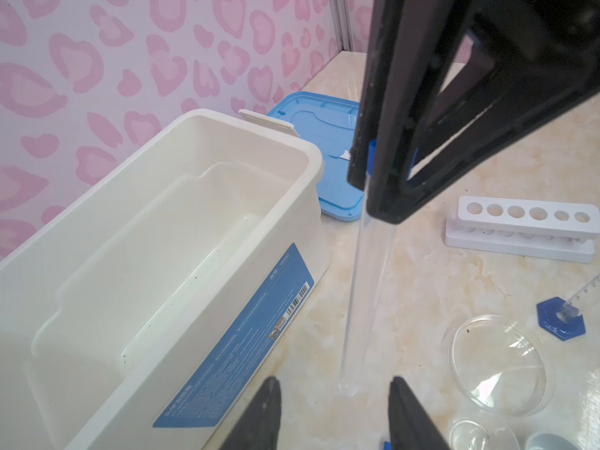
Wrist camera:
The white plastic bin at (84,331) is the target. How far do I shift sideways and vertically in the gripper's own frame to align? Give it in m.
Go 0.299 m to the left and 0.162 m down.
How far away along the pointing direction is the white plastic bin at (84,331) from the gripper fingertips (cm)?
About 19.3 cm along the axis.
